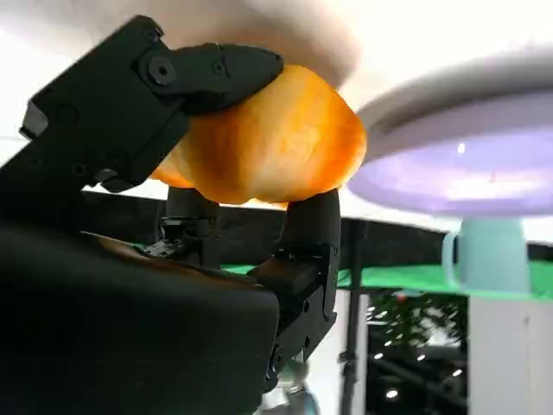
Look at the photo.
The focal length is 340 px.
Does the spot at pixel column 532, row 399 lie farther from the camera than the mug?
yes
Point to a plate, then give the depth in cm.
column 467, row 165, 24.3 cm
